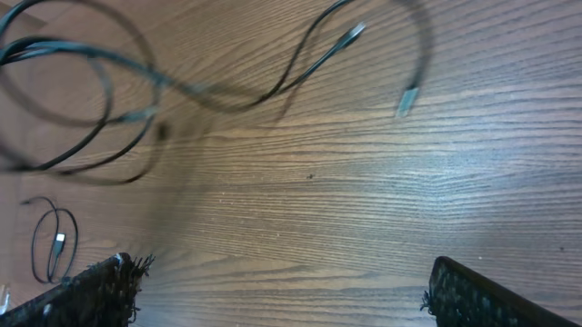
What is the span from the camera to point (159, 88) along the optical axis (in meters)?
0.486

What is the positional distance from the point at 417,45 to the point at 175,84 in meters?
0.356

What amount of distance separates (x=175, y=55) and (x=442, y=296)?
0.497 metres

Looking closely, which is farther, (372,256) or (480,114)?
(372,256)

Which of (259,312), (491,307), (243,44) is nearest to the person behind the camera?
(491,307)

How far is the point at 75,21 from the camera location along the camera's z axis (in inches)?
27.26

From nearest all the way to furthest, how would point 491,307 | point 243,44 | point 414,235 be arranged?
point 491,307, point 414,235, point 243,44

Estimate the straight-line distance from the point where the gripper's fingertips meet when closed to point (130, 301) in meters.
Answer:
0.050

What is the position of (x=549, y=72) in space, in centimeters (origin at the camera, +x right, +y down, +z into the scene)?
(20.4, -7.0, 22.8)

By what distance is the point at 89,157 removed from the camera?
1.911 feet

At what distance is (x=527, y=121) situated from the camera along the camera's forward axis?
0.760 feet

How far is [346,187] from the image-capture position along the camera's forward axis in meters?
0.303

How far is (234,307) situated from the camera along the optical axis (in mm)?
361

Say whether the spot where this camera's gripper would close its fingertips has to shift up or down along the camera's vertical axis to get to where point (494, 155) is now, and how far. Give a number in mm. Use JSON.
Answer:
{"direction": "up", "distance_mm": 40}

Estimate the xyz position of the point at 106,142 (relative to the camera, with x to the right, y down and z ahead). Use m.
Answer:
(-0.344, -0.037, 0.556)

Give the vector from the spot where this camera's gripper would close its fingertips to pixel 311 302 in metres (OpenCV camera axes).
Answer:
(0.024, 0.114, 0.215)

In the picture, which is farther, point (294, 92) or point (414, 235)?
point (294, 92)

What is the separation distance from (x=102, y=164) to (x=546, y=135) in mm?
643

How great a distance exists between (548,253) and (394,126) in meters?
0.153

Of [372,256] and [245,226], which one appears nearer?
[372,256]

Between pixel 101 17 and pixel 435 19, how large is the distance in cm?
66.6

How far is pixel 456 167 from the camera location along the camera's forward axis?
0.254 m

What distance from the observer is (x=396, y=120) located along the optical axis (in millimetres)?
285

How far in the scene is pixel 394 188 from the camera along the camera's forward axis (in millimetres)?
279

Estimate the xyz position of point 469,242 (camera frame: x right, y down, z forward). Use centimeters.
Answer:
(15.1, 6.7, 24.3)

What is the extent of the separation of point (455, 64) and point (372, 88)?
75 millimetres

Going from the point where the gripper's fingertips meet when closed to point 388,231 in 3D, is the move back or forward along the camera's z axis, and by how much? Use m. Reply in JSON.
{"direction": "forward", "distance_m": 0.182}
